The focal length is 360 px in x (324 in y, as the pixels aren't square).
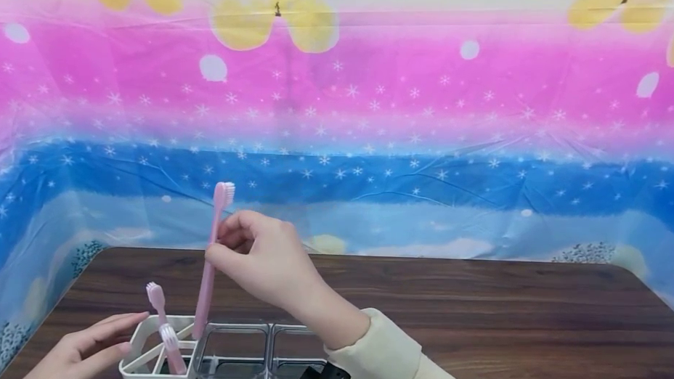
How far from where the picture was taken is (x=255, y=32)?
1.594ft

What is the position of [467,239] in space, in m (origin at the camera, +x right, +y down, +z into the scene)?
(0.242, 0.105, 0.696)

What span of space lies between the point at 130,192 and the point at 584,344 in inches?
30.08

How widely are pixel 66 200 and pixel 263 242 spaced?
0.496m

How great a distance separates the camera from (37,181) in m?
0.525

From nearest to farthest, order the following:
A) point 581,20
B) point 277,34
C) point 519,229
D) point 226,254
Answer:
point 226,254 < point 277,34 < point 581,20 < point 519,229

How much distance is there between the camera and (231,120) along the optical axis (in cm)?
54.8

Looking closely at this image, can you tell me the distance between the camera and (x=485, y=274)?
0.682 meters

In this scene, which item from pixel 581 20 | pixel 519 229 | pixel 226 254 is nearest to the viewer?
pixel 226 254

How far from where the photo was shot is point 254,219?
12.20 inches

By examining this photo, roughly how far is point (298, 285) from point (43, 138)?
51.3cm

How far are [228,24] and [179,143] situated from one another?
204 millimetres

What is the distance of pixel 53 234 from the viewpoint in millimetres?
564

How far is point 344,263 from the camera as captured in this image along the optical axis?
2.184 ft

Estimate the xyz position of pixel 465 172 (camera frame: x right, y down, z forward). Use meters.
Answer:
(0.217, -0.031, 0.645)

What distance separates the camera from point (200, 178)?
594 mm

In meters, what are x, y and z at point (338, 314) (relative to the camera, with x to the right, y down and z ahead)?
(0.001, 0.110, 0.284)

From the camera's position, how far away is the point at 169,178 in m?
0.590

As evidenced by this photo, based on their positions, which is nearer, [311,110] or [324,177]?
[311,110]

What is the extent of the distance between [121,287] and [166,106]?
330 mm

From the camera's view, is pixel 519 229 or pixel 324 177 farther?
pixel 519 229

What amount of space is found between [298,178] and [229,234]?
279mm

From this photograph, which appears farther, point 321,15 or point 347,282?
point 347,282
